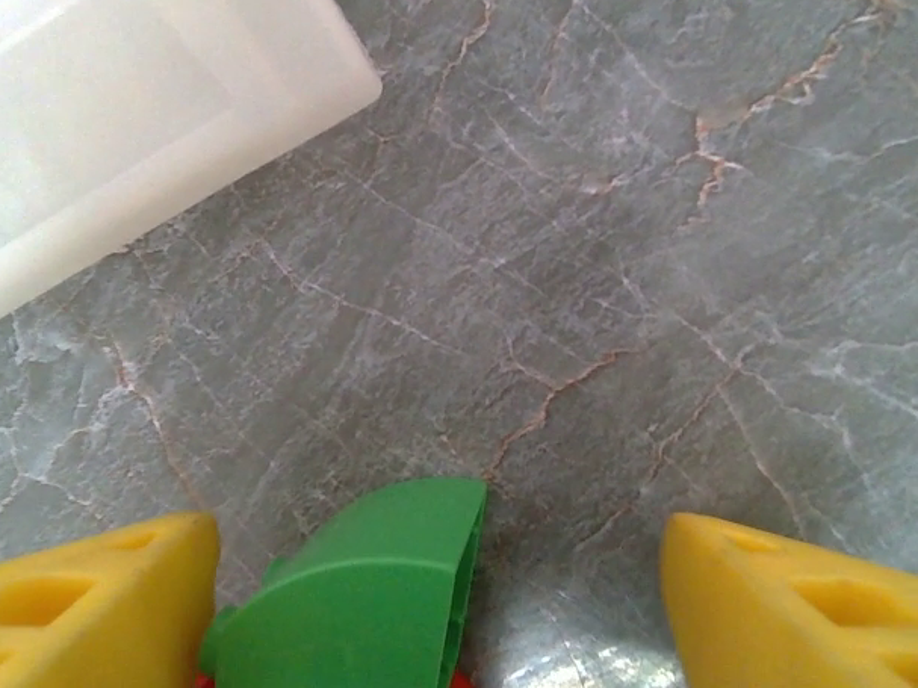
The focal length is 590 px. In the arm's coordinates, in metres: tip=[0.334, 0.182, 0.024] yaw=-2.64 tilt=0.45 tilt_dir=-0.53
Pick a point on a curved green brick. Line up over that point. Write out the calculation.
Curved green brick: at (366, 590)
Spot straight below the gripper: (442, 542)
Offset right in the image ≈ -0.004 m
Offset up in the image ≈ 0.002 m
Image right, in the arm's axes = (cos(yaw), sin(yaw)) = (cos(-2.64), sin(-2.64)) = (-0.877, -0.481)
Image up, in the arm's axes = (-sin(yaw), cos(yaw)) = (0.481, -0.877)
Move = offset right × image right + offset up × image up = -0.004 × (-0.877, -0.481) + 0.002 × (0.481, -0.877) = (0.004, 0.000) m
Goal = tip + move = (0.334, 0.182) + (0.004, 0.000) = (0.338, 0.182) m
Distance to move = √(0.004² + 0.000²) = 0.004 m
Lined up to begin with (within 0.02 m)? 0.004 < 0.02, so yes
